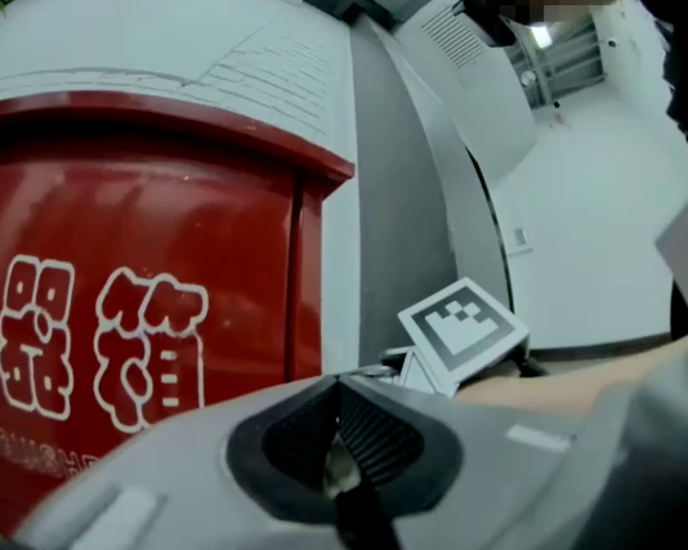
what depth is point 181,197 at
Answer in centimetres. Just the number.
7.3

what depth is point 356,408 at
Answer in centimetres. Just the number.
8.7

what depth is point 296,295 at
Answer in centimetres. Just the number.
10.1

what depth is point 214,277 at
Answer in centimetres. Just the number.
7.8

